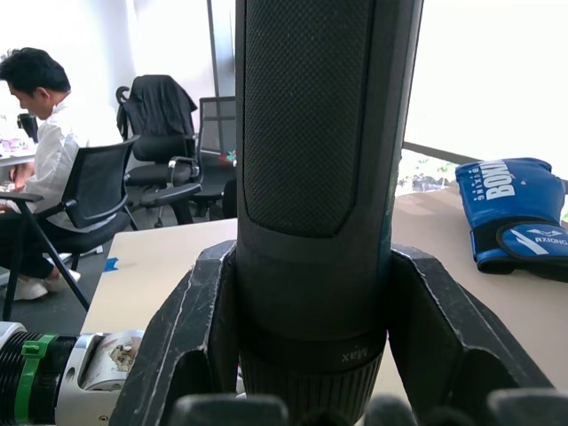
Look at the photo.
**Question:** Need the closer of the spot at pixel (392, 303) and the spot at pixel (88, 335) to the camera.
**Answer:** The spot at pixel (392, 303).

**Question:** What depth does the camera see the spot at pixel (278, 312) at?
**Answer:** Around 7.4 centimetres.

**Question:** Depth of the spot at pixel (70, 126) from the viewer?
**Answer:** Around 141.9 centimetres.

